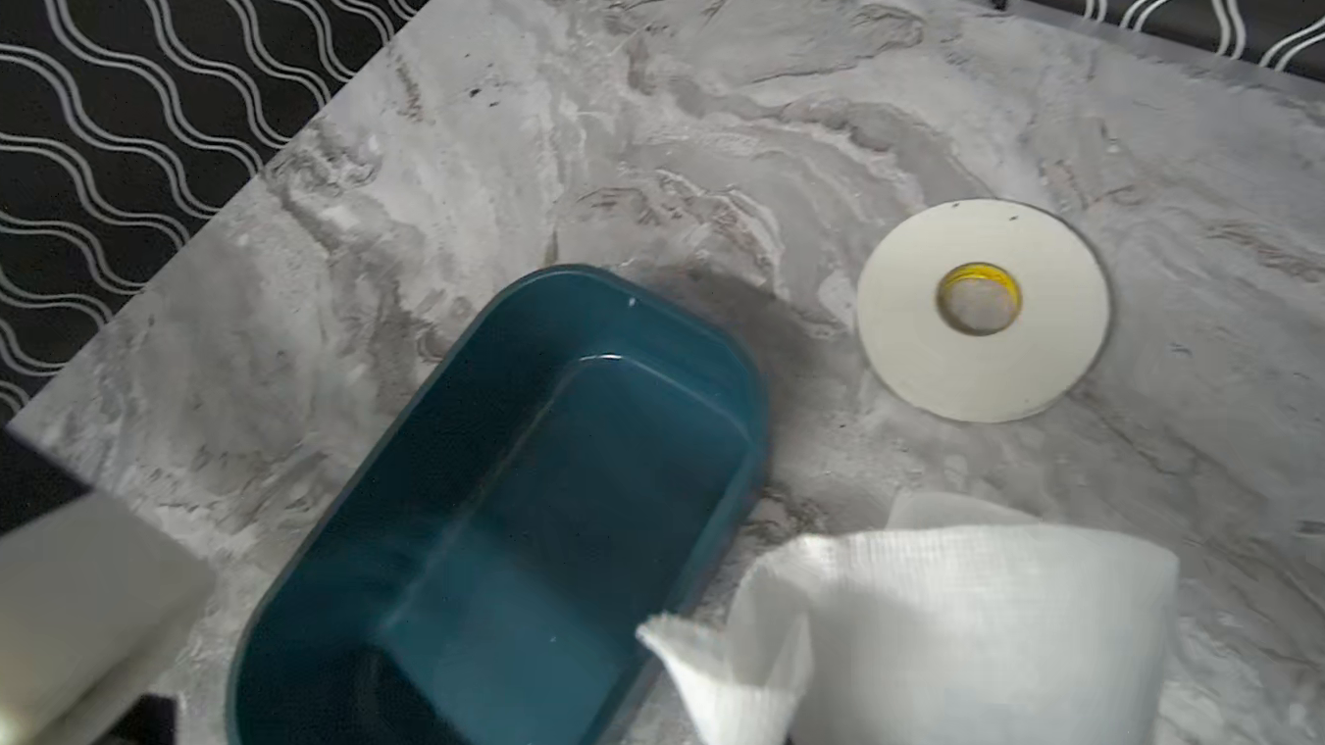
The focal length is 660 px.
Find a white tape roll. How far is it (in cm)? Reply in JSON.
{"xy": [980, 284], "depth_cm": 34.9}
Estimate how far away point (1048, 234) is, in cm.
34.4
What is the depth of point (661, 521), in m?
0.332
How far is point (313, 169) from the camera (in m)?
0.507
